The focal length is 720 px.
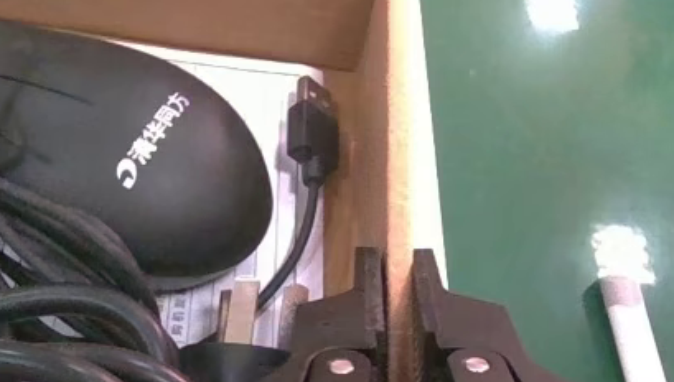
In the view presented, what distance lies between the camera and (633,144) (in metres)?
1.294

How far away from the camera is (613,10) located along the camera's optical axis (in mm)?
1450

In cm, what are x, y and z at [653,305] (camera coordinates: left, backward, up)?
(-51.0, -113.0, -18.4)

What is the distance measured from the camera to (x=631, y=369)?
101.6 centimetres

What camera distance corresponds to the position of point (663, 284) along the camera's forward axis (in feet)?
3.800

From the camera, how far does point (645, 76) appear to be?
4.537ft

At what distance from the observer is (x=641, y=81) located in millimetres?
1375

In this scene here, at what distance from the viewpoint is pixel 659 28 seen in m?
1.457

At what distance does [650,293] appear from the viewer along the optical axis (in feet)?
3.746

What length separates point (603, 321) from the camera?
1097mm
